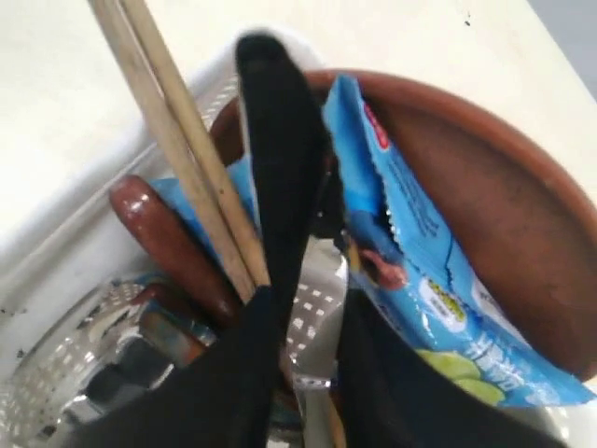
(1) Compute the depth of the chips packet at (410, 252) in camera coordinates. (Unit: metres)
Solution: 0.123m
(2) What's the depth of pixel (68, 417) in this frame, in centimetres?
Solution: 12.2cm
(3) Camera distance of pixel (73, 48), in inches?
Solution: 7.6in
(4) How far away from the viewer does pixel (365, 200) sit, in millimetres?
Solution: 113mm
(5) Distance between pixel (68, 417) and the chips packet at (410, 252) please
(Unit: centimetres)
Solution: 10.0cm
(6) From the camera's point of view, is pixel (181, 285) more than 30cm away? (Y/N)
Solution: N
